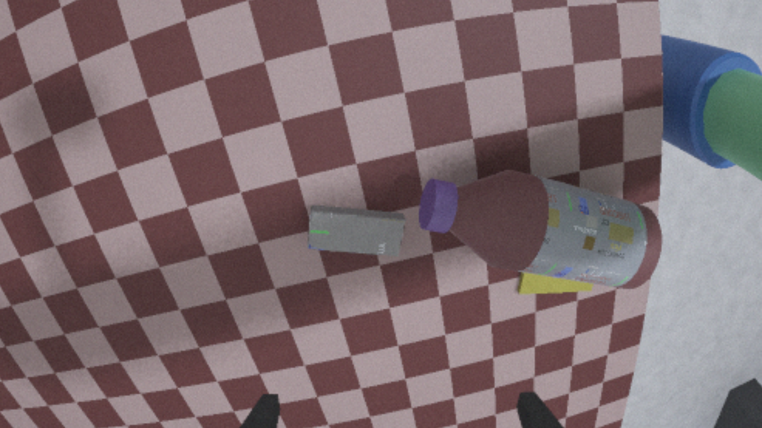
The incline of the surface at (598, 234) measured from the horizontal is 26 degrees.
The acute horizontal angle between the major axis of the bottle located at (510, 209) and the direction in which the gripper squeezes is 13 degrees.
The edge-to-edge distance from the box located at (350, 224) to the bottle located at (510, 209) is 14 mm.
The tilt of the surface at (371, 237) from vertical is 90 degrees.
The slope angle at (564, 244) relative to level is 6 degrees.
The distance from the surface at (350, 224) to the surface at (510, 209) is 99 mm.
